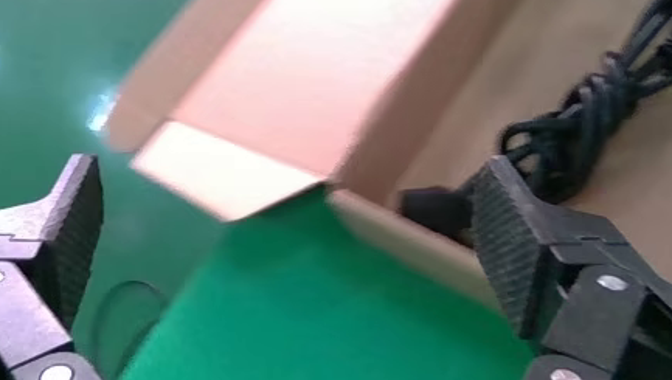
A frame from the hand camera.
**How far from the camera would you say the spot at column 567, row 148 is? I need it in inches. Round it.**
About 14 in.

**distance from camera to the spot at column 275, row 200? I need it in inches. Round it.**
The depth is 14 in.

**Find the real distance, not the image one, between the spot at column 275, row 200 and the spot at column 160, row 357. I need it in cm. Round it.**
I'd say 12 cm.

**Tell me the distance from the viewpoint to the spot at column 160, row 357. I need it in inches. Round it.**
About 15 in.

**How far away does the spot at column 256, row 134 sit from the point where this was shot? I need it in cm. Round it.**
Approximately 41 cm.

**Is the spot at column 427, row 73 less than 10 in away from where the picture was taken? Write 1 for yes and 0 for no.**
0

